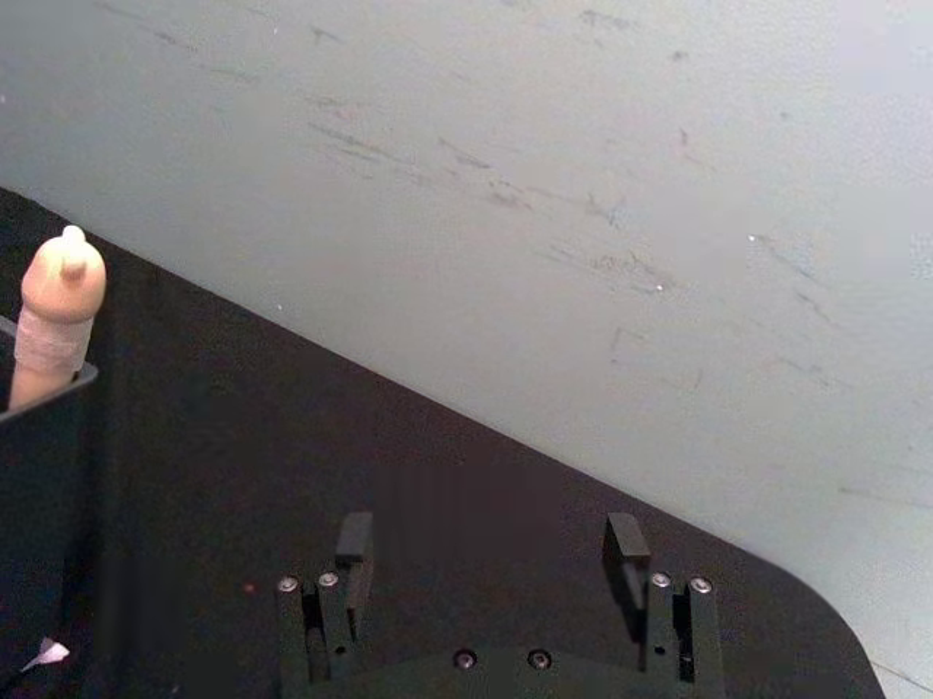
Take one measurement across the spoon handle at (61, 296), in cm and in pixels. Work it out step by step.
Actual span ≈ 4.5 cm
Edge pixels: (51, 392), (70, 225)
Apparent span = √((70 - 51)² + (392 - 225)²) = 168 px
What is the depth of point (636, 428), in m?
0.432
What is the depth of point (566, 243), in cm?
39.7
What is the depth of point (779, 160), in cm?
34.4
